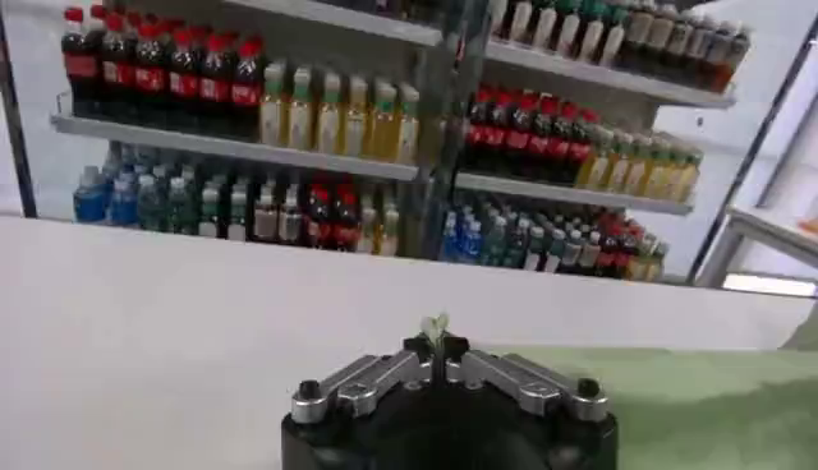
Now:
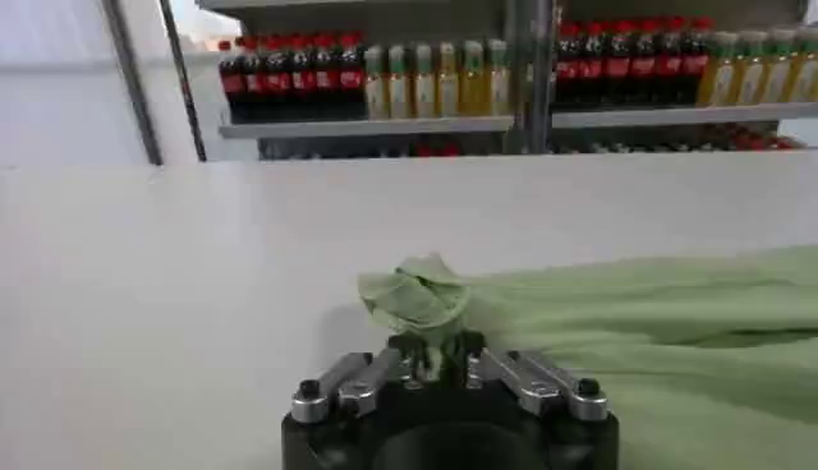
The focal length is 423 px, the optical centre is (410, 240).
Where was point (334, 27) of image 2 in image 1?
[229, 26]
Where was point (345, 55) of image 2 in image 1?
[241, 66]
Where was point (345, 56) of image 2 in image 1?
[241, 68]
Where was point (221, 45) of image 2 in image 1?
[69, 12]
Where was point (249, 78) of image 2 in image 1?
[108, 65]
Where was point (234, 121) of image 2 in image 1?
[77, 113]
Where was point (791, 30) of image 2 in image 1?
[648, 137]
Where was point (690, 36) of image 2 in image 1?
[579, 124]
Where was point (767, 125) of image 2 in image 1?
[619, 207]
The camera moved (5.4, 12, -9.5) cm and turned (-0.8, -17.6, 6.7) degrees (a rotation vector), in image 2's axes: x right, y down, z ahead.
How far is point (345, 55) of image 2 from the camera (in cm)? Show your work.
Same point in image 1: (241, 66)
Lens distortion: small
Corrected for the turn = (241, 66) rotated by (0.8, 17.6, -6.7) degrees = (361, 85)
Shift in y = 85 - 55 = 30 px
Pixels from centre = 85 - 240 = -155 px
Depth = (focal length × move down - pixels from centre × move ahead) / shift = (423 × 12 - (-155) × (-9.5)) / 30 = (5076 - 1472.5) / 30 = 3603.5 / 30 = 120.1 cm
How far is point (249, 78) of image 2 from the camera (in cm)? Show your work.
Same point in image 1: (108, 65)
Lens distortion: small
Corrected for the turn = (108, 65) rotated by (0.8, 17.6, -6.7) degrees = (257, 109)
Shift in y = 109 - 78 = 31 px
Pixels from centre = 109 - 240 = -131 px
Depth = (focal length × move down - pixels from centre × move ahead) / shift = (423 × 12 - (-131) × (-9.5)) / 31 = (5076 - 1244.5) / 31 = 3831.5 / 31 = 123.6 cm
